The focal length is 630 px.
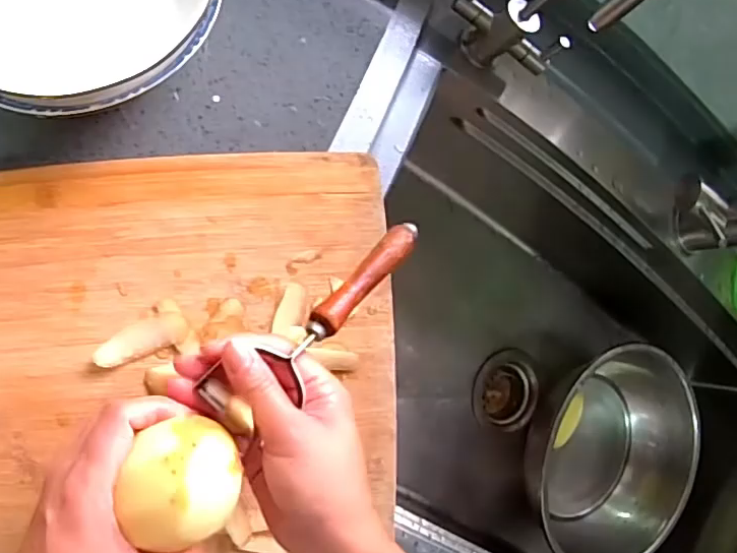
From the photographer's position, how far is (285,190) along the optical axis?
1.426ft

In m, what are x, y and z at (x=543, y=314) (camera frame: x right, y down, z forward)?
(0.228, 0.042, 0.784)

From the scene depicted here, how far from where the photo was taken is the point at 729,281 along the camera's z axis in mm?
638

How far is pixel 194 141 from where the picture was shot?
1.421 ft

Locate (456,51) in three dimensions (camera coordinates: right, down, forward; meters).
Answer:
(0.089, -0.197, 0.533)

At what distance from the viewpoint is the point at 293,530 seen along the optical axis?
0.300 metres

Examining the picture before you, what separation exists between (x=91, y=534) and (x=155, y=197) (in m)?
0.230

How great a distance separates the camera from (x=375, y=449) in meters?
0.444

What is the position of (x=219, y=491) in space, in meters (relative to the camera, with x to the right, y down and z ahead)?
(-0.070, 0.105, 0.288)

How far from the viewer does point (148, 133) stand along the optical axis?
42.3 centimetres

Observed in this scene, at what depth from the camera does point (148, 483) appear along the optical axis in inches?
10.76

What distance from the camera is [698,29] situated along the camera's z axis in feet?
1.669

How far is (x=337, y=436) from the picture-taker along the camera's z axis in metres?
0.313
